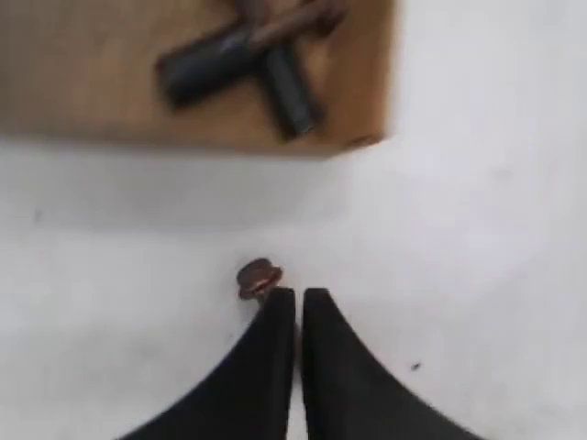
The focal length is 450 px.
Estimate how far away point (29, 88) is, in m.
0.171
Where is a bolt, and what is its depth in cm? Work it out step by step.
Position in the image: (259, 278)
Endpoints: (239, 297), (271, 264)
Span in pixels = sqrt((271 - 239)**2 + (297 - 264)**2) = 46 px
Physical span ~ 2.0 cm
Depth = focal length * physical span / span in pixels = 450 * 2.0 / 46 = 19.6 cm
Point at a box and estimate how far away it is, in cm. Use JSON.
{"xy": [92, 102], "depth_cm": 18.1}
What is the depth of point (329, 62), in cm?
20.6
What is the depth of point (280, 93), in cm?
19.8
